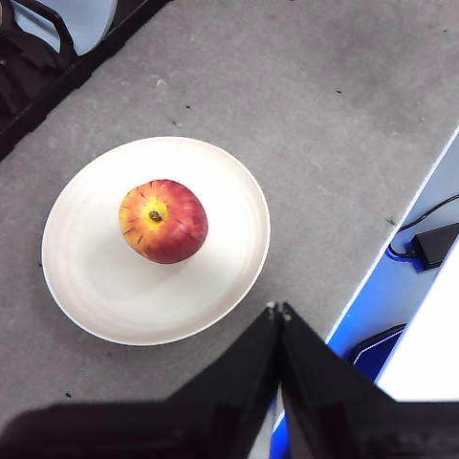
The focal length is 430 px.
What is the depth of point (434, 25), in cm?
51.5
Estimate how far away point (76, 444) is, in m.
0.05
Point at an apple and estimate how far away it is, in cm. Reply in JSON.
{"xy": [162, 215], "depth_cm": 34.5}
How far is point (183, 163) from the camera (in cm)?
43.2
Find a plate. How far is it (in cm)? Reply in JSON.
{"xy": [128, 298], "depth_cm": 38.8}
